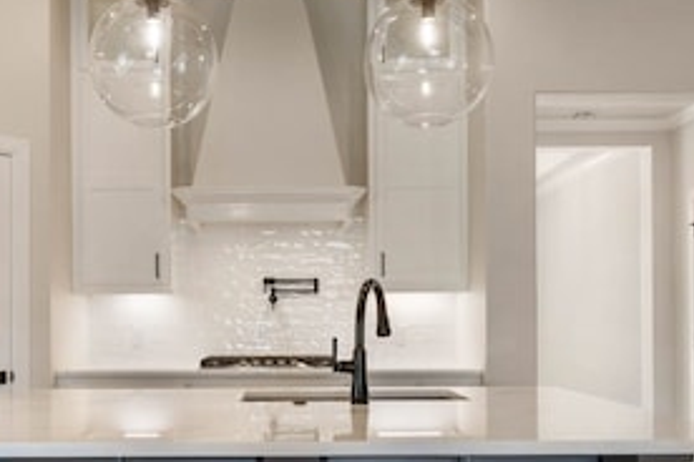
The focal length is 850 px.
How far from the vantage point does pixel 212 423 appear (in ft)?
6.59

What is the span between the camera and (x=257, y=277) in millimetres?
5129

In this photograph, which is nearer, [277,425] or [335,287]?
[277,425]

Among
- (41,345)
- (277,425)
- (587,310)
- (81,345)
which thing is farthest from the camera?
(587,310)

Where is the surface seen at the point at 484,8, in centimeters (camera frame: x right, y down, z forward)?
(68, -111, 450)

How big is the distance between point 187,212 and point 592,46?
234cm

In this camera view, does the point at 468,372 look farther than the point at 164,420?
Yes

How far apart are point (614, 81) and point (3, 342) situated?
3.30 metres

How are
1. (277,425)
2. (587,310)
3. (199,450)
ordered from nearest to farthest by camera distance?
1. (199,450)
2. (277,425)
3. (587,310)

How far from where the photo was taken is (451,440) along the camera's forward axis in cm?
175

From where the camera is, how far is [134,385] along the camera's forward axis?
4433 millimetres

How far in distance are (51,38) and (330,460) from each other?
10.3ft

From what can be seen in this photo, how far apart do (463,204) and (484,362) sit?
0.92m

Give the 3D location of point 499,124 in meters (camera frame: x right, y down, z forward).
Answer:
(0.77, -0.53, 4.46)

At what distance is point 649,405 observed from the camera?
626 cm

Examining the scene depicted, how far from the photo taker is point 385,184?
189 inches

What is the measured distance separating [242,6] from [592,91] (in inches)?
78.2

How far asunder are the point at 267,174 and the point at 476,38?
2140 mm

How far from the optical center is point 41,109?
4231 millimetres

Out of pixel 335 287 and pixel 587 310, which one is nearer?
pixel 335 287

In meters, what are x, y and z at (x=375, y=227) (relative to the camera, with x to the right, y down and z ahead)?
(0.15, -0.01, 4.77)

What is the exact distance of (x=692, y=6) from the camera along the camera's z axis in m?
4.55

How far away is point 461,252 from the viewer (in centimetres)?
477
